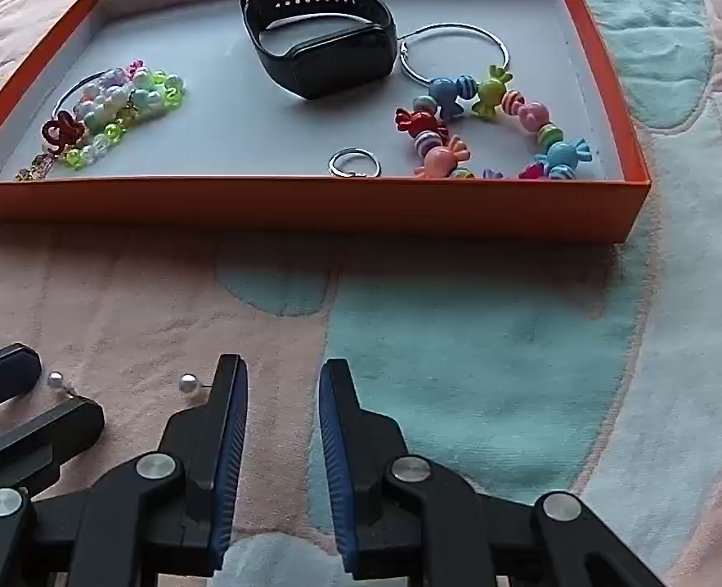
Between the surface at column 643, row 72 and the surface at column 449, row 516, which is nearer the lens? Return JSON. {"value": "surface at column 449, row 516"}
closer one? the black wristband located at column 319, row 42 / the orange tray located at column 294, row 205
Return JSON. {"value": "orange tray"}
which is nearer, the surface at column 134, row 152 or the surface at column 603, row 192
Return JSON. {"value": "surface at column 603, row 192"}
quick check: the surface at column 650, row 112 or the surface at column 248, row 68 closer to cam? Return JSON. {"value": "surface at column 650, row 112"}
